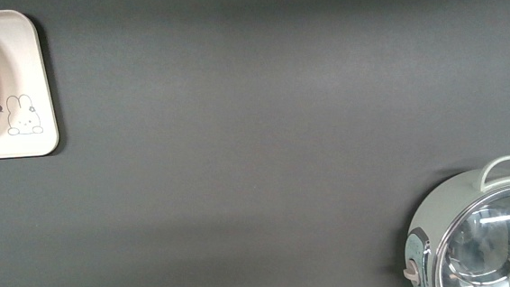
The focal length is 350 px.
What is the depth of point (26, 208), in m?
0.60
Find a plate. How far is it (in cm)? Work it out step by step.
Location: (29, 130)
Edge pixels: (29, 20), (29, 155)
Size in pixels = 155 - 20 = 135 px
Physical size ≈ 21.1 cm
Depth = focal length × physical size / size in pixels = 350 × 21.1 / 135 = 54.7 cm
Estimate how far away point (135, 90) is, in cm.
55.8
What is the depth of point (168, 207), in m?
0.60
